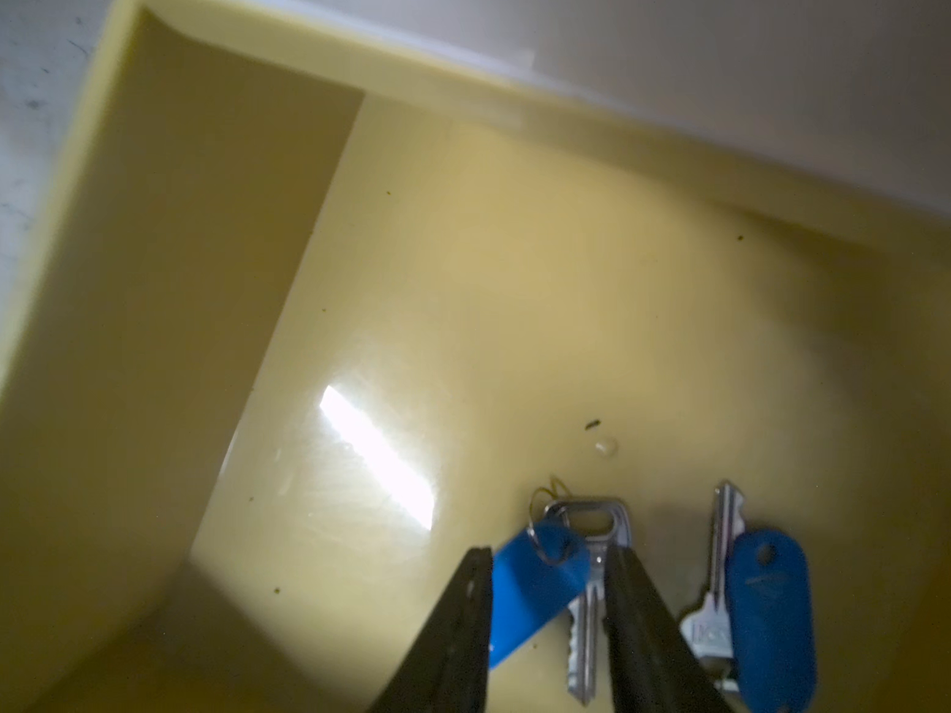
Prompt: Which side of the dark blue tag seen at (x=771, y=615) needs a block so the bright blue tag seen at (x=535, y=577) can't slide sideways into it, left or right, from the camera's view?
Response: Left.

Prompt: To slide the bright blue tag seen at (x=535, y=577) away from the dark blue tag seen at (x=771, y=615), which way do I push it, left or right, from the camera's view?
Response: Left.

